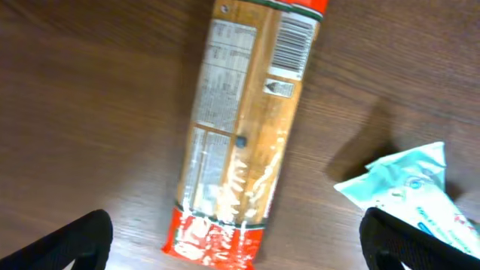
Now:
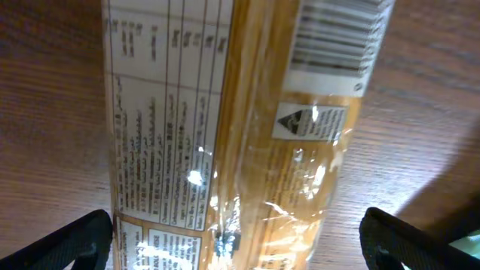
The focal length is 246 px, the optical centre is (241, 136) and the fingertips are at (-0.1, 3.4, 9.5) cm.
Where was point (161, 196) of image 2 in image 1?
[216, 115]
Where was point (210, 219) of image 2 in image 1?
[235, 127]
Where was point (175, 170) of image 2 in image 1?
[224, 104]
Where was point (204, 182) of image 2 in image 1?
[235, 110]
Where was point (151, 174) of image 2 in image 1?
[213, 105]
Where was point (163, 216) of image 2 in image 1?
[215, 125]
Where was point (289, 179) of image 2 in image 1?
[270, 112]
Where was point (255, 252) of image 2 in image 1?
[253, 148]
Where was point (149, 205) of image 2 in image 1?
[210, 119]
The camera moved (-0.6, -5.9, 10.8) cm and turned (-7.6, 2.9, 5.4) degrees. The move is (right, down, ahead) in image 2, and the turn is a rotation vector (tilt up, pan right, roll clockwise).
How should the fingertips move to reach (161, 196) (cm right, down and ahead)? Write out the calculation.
In image 1: (216, 115)
Lens distortion: small
Corrected for the turn = (216, 115) rotated by (7.6, -2.9, -5.4) degrees = (199, 84)
Shift in y = 84 − 196 = -112 px
Pixels from centre = 84 − 136 = -52 px
Depth = (focal length × move down − pixels from centre × move ahead) ÷ shift = (246 × (-5.9) − (-52) × 10.8) ÷ (-112) = (-1451.4 − (-561.6)) ÷ (-112) = -889.8 ÷ (-112) = 7.9 cm
Right of the camera = (x − centre x) × depth ÷ focal length = (161 − 241) × 7.9 ÷ 246 = -2.6 cm
Down from the camera = (y − centre y) × depth ÷ focal length = (196 − 136) × 7.9 ÷ 246 = 1.9 cm
From the fingertips = (right, down, depth) − fingertips = (-2.6, 1.9, 7.9) − (-0.1, 3.4, 9.5) = (-2.5, -1.5, -1.6) cm
Between the fingers? no
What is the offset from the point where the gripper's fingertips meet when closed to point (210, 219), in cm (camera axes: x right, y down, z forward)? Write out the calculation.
In image 1: (235, 127)
Lens distortion: small
Corrected for the turn = (235, 127) rotated by (7.6, -2.9, -5.4) degrees = (220, 95)
Shift in y = 95 − 219 = -124 px
Pixels from centre = 95 − 136 = -41 px
Depth = (focal length × move down − pixels from centre × move ahead) ÷ shift = (246 × (-5.9) − (-41) × 10.8) ÷ (-124) = (-1451.4 − (-442.8)) ÷ (-124) = -1008.6 ÷ (-124) = 8.1 cm
Right of the camera = (x − centre x) × depth ÷ focal length = (210 − 241) × 8.1 ÷ 246 = -1.0 cm
Down from the camera = (y − centre y) × depth ÷ focal length = (219 − 136) × 8.1 ÷ 246 = 2.7 cm
From the fingertips = (right, down, depth) − fingertips = (-1.0, 2.7, 8.1) − (-0.1, 3.4, 9.5) = (-0.9, -0.7, -1.4) cm
Between the fingers? maybe
